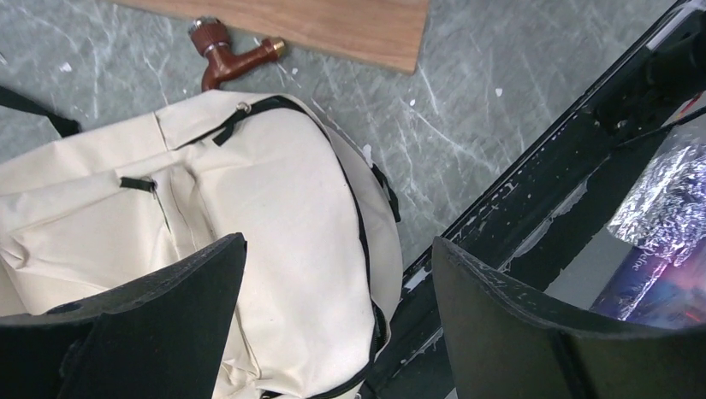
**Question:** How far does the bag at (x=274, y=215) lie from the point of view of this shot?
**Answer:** From the viewpoint of this photo, the bag at (x=274, y=215) is 13.4 inches away.

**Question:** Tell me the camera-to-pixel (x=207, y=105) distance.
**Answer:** Pixel (x=207, y=105) is at a depth of 15.4 inches.

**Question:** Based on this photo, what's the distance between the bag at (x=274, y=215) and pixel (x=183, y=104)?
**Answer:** The Euclidean distance from the bag at (x=274, y=215) to pixel (x=183, y=104) measures 6.7 inches.

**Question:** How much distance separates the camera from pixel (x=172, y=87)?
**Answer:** The camera is separated from pixel (x=172, y=87) by 16.6 inches.

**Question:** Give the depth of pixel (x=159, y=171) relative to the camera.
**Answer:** Seen from the camera, pixel (x=159, y=171) lies at a depth of 14.6 inches.

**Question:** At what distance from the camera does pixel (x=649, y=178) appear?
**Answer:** Looking through the camera, pixel (x=649, y=178) is about 7.6 inches away.

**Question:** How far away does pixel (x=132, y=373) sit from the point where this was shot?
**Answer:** The distance from the camera to pixel (x=132, y=373) is 2.9 inches.

